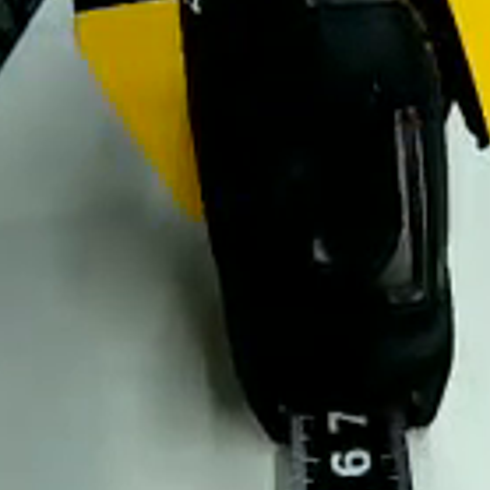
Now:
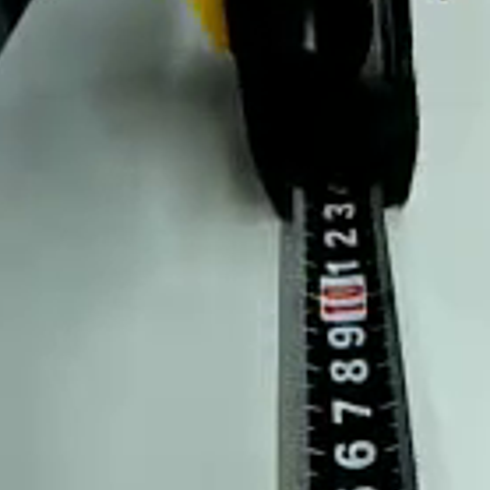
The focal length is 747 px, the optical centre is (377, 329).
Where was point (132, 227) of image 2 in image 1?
[81, 466]
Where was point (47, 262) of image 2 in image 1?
out of view
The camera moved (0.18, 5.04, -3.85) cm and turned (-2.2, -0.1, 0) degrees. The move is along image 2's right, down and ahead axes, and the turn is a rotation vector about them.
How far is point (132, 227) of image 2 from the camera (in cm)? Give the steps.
In image 1: (81, 466)
Lens distortion: too large to triangulate
Depth ≈ 18.8 cm
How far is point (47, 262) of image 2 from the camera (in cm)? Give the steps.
In image 1: out of view, so can't triangulate
Depth ≈ 18.3 cm
